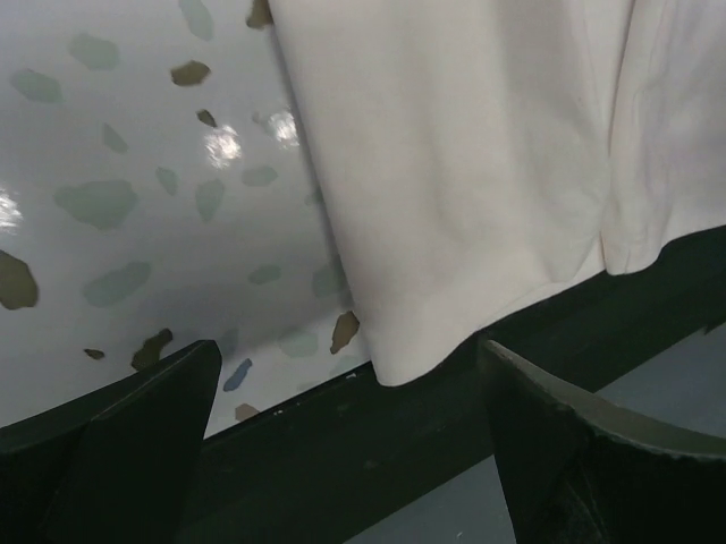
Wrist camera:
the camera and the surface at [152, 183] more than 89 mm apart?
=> Yes
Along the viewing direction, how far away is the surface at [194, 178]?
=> The surface at [194, 178] appears at a camera distance of 134 mm.
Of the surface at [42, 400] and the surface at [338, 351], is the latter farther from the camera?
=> Yes
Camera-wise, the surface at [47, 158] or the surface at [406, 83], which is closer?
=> Comparing the surface at [47, 158] and the surface at [406, 83], the smaller distance from the camera belongs to the surface at [47, 158].
